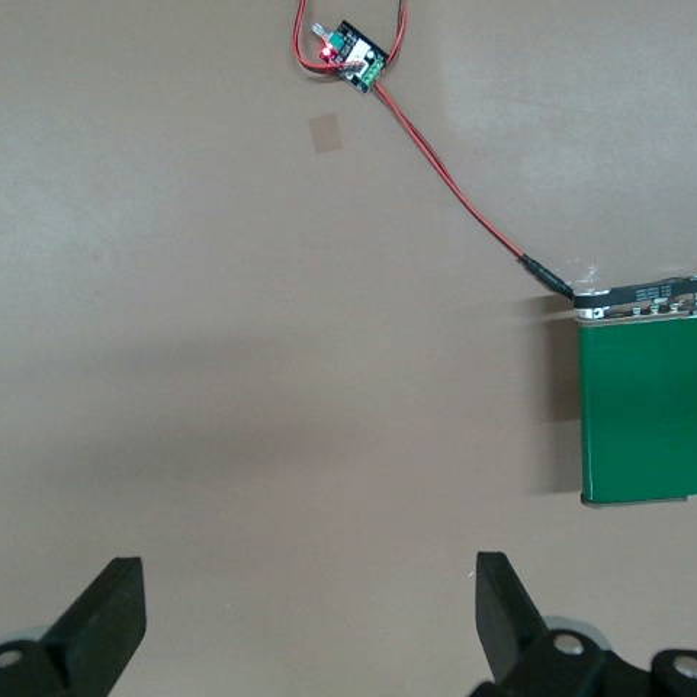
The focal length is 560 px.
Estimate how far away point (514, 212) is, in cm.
48.5
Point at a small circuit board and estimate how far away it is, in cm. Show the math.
Pixel: (346, 47)
Edges: (314, 25), (378, 77)
Apparent size = sqrt((378 - 314)^2 + (77 - 25)^2) = 82 px
Actual size ≈ 6.8 cm
Distance = focal length * actual size / apparent size = 560 * 6.8 / 82 = 46.4 cm
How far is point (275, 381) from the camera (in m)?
0.527
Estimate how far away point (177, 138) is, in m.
0.486
